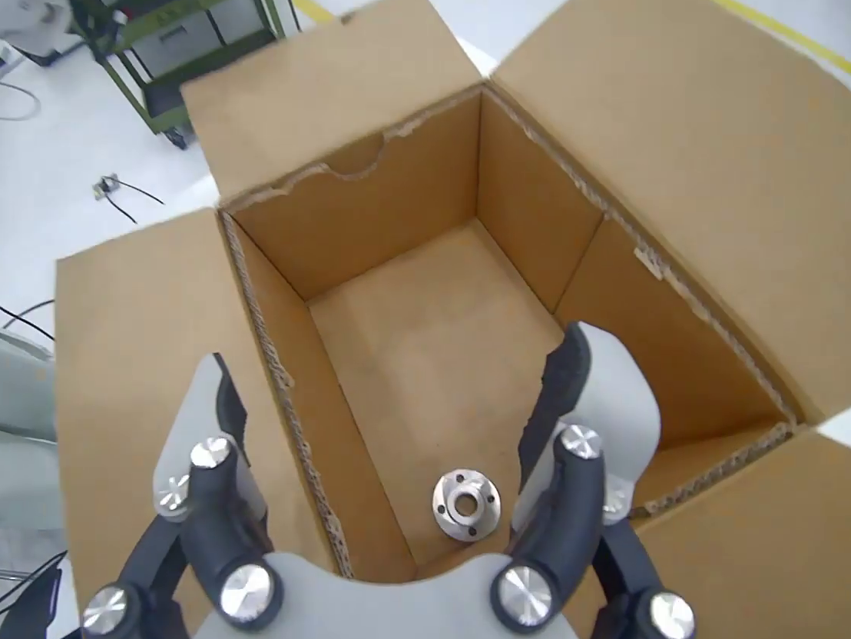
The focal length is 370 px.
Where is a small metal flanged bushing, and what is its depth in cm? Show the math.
Location: (464, 498)
Endpoints: (466, 469), (466, 541)
Size in the image = 541 − 469 = 72 px
Actual size ≈ 5.8 cm
Distance from the camera = focal length × actual size ÷ size in the image = 370 × 5.8 ÷ 72 = 29.8 cm
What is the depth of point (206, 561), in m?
0.06
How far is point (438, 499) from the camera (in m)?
0.31
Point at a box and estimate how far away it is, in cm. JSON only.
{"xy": [655, 174], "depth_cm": 20.0}
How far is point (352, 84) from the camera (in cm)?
28.3
